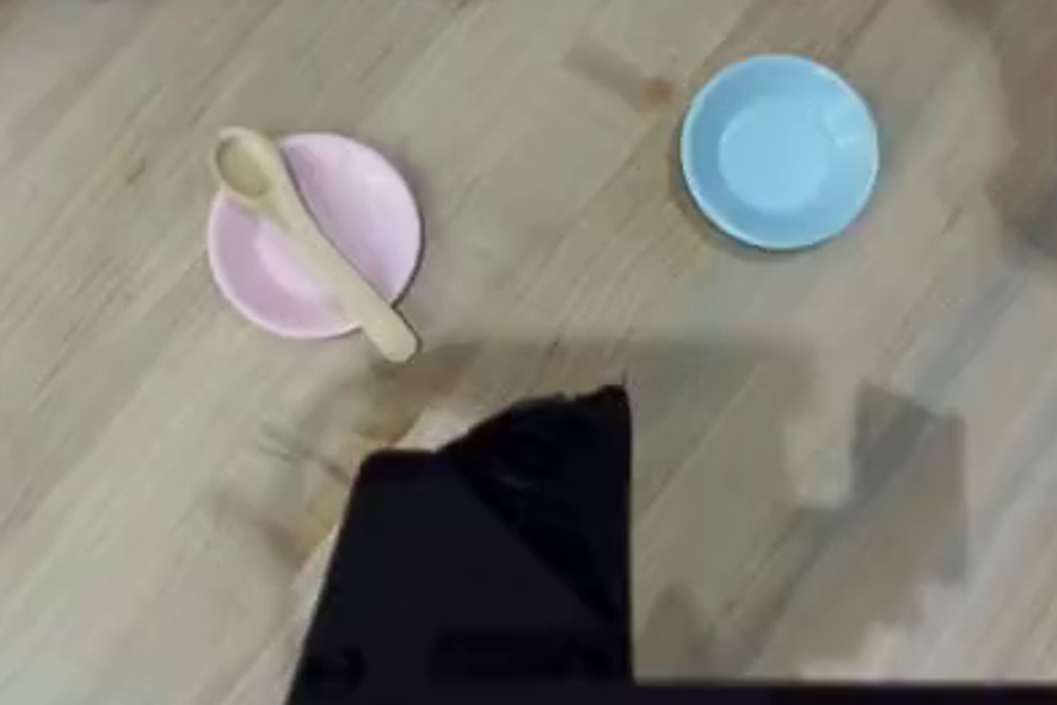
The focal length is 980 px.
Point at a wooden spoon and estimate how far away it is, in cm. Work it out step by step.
Location: (313, 243)
Opposite edges: (219, 136), (417, 341)
Size in pixels = sqrt((417 - 219)^2 + (341 - 136)^2) = 285 px
Real size: about 10.9 cm
Distance = focal length * real size / size in pixels = 980 * 10.9 / 285 = 37.5 cm
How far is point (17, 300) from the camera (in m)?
0.373
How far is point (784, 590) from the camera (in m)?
0.380
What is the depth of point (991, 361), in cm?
39.6
